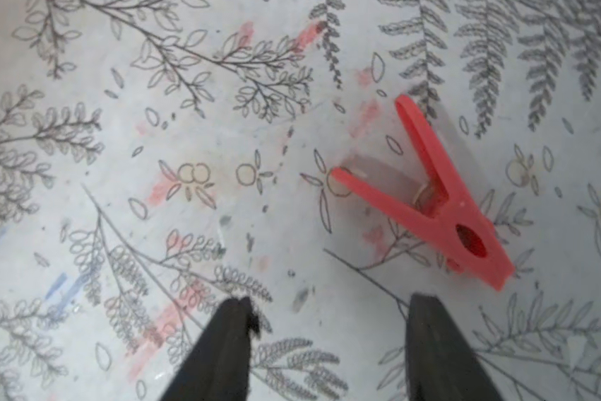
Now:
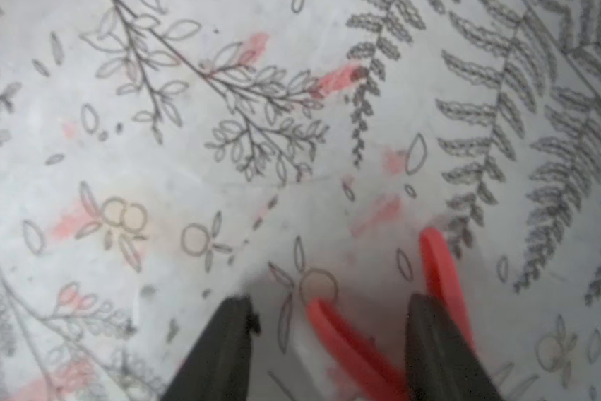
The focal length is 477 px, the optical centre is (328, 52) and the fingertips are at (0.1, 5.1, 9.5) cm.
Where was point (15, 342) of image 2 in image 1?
[147, 284]
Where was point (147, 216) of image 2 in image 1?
[209, 169]
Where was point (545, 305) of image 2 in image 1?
[503, 141]
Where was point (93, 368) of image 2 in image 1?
[204, 286]
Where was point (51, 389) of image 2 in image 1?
[179, 309]
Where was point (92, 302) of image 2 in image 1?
[190, 240]
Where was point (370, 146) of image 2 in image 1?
[344, 72]
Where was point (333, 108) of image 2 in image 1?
[311, 55]
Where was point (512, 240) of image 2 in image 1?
[463, 103]
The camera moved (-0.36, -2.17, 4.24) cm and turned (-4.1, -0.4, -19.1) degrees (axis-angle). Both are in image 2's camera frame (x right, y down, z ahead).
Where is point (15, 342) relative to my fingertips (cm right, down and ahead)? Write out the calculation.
Same point in image 1: (147, 284)
Lens distortion: small
Without the rotation = (147, 284) rotated by (4.1, 0.4, 19.1) degrees = (97, 175)
Disparity in y = 175 - 342 = -167 px
Pixels from centre = 175 - 52 = 123 px
Depth = (focal length * move down - pixels from centre * move ahead) / disparity = (477 * (-2.17) - 123 * 4.24) / (-167) = (-1035.09 - 521.52) / (-167) = -1556.61 / (-167) = 9.3 cm
Right of the camera ~ -6.1 cm
Down from the camera ~ 5.3 cm
From the fingertips = (right, down, depth) - fingertips = (-6.1, 5.3, 9.3) - (0.1, 5.1, 9.5) = (-6.2, 0.2, -0.2) cm
Is that point where the fingertips would close? no
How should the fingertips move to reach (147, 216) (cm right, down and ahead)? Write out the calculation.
Same point in image 1: (209, 169)
Lens distortion: small
Without the rotation = (209, 169) rotated by (4.1, 0.4, 19.1) degrees = (188, 90)
Disparity in y = 90 - 216 = -126 px
Pixels from centre = 90 - 52 = 38 px
Depth = (focal length * move down - pixels from centre * move ahead) / disparity = (477 * (-2.17) - 38 * 4.24) / (-126) = (-1035.09 - 161.12) / (-126) = -1196.21 / (-126) = 9.5 cm
Right of the camera ~ -3.6 cm
Down from the camera ~ 3.1 cm
From the fingertips = (right, down, depth) - fingertips = (-3.6, 3.1, 9.5) - (0.1, 5.1, 9.5) = (-3.7, -2.0, 0.0) cm
Is that point where the fingertips would close? maybe
